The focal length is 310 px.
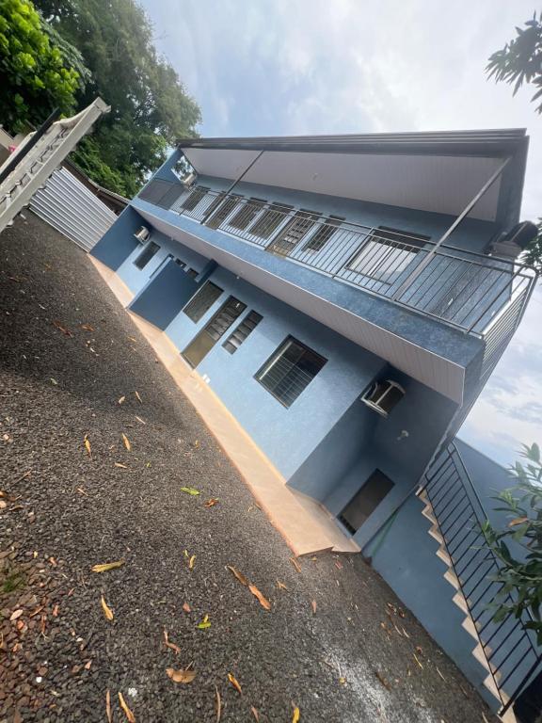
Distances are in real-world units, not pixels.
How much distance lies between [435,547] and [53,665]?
6.50 m

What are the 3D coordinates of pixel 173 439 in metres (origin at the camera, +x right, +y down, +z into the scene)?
(-1.45, 1.16, 4.58)

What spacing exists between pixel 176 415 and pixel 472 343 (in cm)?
467

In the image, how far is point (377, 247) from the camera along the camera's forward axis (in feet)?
22.7

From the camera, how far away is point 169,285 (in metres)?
10.6

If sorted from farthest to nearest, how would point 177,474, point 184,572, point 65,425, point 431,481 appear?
1. point 431,481
2. point 177,474
3. point 65,425
4. point 184,572

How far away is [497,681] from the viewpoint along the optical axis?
4.98 meters

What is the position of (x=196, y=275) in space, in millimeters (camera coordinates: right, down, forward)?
(-2840, -3269, 11664)

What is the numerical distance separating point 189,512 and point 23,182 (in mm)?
4417

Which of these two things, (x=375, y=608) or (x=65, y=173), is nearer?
(x=375, y=608)

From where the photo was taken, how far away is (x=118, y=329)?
690cm

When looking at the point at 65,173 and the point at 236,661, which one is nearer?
the point at 236,661

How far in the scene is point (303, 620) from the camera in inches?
129

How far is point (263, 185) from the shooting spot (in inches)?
435

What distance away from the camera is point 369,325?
5.07 meters

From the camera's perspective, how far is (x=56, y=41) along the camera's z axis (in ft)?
32.2

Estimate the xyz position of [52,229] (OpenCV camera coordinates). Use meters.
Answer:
(-8.76, -5.30, 12.30)

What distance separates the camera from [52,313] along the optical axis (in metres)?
4.94

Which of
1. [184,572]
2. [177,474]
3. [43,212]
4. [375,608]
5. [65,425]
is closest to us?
[184,572]

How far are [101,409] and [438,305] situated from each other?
18.3 feet

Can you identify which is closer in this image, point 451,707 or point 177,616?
point 177,616

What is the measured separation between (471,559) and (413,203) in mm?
7084

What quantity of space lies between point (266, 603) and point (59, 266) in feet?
27.7
